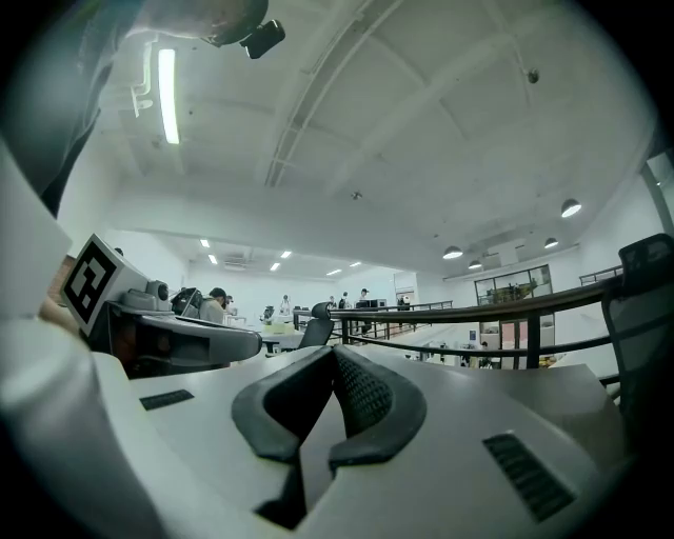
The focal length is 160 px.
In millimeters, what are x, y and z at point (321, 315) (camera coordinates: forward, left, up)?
(1521, 135, -483)

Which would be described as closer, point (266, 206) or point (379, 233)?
point (266, 206)

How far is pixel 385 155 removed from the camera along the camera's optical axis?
250.3cm

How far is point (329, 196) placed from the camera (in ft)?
11.63

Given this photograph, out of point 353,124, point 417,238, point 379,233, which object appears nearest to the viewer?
point 353,124

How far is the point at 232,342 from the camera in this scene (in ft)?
0.35

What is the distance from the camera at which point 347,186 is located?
3306 mm

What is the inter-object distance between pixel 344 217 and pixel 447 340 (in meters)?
5.88

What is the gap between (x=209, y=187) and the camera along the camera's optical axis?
231.7cm

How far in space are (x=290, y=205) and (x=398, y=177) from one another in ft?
7.75

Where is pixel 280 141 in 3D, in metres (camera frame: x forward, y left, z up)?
(1.991, 0.834, 1.904)

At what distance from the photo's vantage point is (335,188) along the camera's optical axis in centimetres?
333.1

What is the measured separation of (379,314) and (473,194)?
14.002ft

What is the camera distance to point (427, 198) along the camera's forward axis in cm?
349.9

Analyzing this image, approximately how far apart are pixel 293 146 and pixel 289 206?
3.965 ft

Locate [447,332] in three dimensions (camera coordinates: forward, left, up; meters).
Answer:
(5.093, -4.261, -2.519)

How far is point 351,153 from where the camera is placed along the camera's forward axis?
2483 mm

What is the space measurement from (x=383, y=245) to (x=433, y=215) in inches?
68.90

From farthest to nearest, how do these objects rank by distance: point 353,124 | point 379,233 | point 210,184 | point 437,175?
point 379,233 > point 437,175 > point 210,184 > point 353,124

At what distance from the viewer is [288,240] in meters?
3.05

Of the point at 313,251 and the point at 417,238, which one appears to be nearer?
the point at 313,251

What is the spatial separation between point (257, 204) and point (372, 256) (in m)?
2.93
